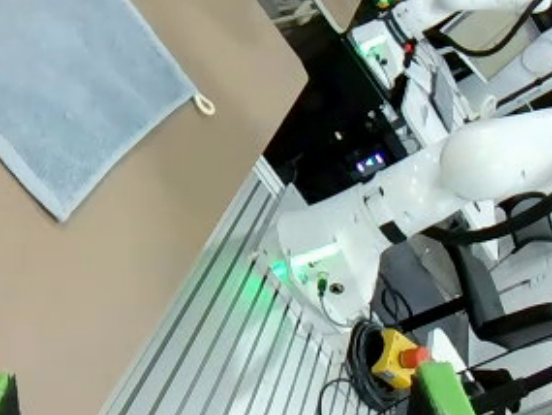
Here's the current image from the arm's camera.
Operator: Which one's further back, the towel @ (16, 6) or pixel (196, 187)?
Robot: pixel (196, 187)
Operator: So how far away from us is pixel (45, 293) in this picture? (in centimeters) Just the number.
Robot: 48
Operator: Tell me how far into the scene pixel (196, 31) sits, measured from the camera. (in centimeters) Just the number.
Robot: 90
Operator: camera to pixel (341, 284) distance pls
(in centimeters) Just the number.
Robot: 110
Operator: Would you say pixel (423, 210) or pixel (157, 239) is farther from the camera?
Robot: pixel (423, 210)
